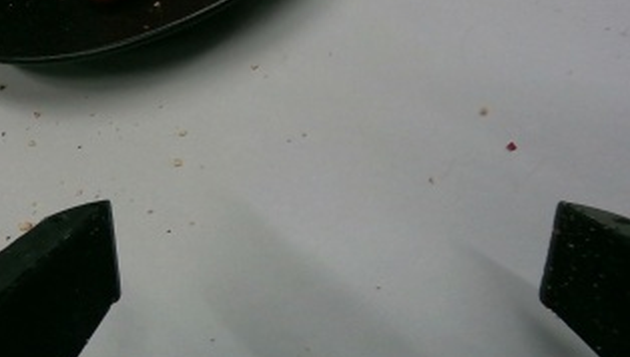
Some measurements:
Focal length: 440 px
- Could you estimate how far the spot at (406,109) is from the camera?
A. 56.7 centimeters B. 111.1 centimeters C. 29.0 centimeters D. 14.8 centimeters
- D.
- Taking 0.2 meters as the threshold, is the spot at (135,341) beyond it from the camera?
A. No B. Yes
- A.
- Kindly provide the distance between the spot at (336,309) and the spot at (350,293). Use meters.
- 0.006 meters
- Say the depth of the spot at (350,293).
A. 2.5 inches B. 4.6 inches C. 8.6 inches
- B.
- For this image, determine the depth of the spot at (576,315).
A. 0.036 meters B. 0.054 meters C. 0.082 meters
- C.
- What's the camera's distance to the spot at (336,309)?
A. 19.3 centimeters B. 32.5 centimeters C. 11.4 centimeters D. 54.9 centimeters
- C.
